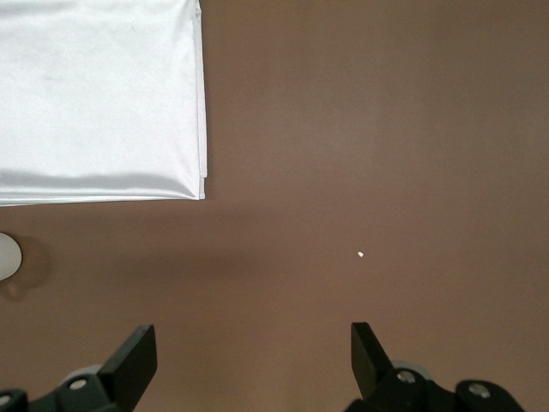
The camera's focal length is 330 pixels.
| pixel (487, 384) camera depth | 4 inches |
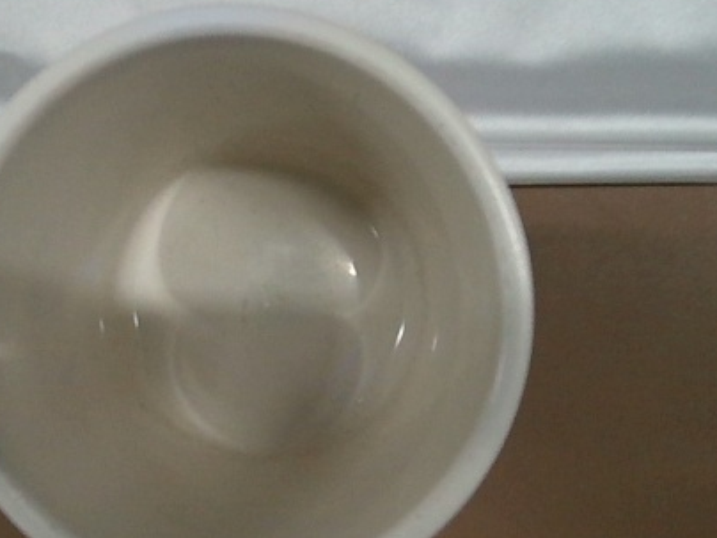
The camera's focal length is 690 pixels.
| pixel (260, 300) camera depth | 7 inches |
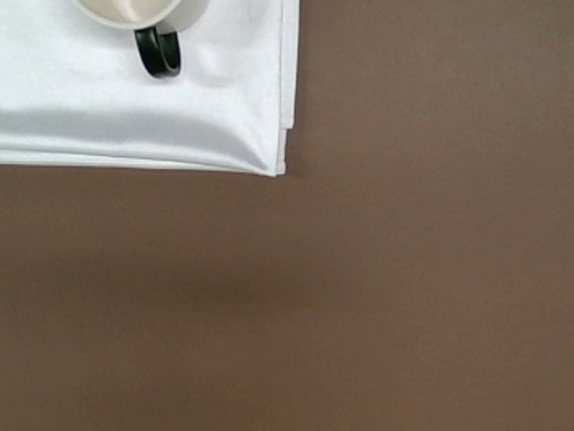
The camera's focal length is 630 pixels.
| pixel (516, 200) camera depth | 20 inches |
